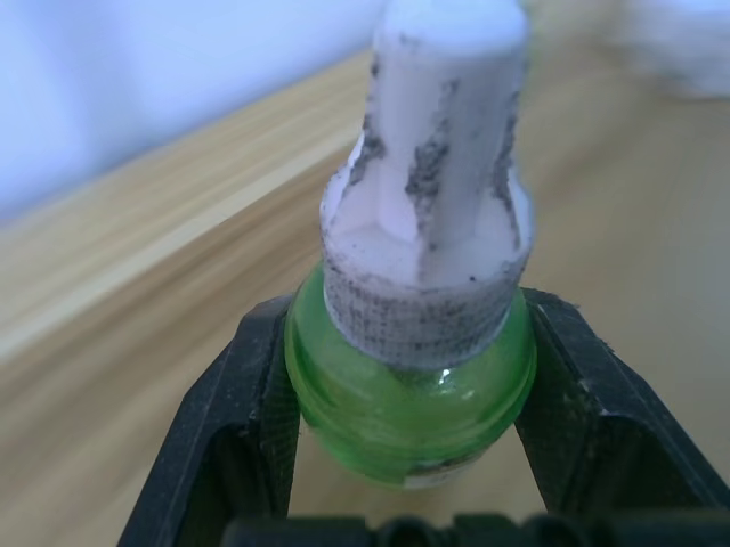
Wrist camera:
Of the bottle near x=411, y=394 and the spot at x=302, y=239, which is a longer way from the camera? spot at x=302, y=239
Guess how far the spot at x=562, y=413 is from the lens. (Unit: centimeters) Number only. 6.5
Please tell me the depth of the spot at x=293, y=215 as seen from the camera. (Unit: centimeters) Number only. 18.3
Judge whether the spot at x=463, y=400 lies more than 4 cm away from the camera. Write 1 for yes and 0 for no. 1
